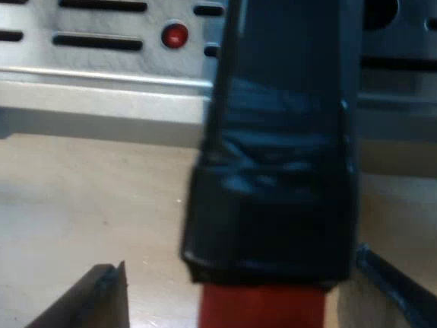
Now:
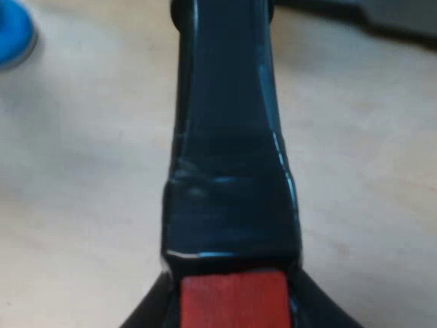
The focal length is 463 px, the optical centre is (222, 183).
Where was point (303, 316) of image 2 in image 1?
on the gripper
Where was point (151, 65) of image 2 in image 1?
[107, 235]
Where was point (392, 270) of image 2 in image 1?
out of view
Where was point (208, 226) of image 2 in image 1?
moved
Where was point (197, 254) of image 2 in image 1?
moved
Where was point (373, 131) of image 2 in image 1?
hidden
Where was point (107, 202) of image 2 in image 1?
out of view
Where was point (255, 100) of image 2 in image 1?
moved
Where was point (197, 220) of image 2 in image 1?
moved
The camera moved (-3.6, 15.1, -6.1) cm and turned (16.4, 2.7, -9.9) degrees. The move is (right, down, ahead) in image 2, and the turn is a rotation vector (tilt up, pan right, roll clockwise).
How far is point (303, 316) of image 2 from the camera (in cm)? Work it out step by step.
In image 1: it moves with the camera, so can't triangulate
Estimated depth ≈ 8.0 cm
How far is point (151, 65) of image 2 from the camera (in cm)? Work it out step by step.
In image 1: (107, 235)
Lens distortion: small
Corrected for the turn = (107, 235) rotated by (-16.4, -2.7, 9.9) degrees = (54, 353)
Shift in y = 353 - 65 = 288 px
Pixels from centre = 353 - 183 = 170 px
Depth = (focal length · move down - pixels from centre · move ahead) / shift = (463 · 15.1 - 170 · (-6.1)) / 288 = (6991.3 - (-1037)) / 288 = 8028.3 / 288 = 27.9 cm
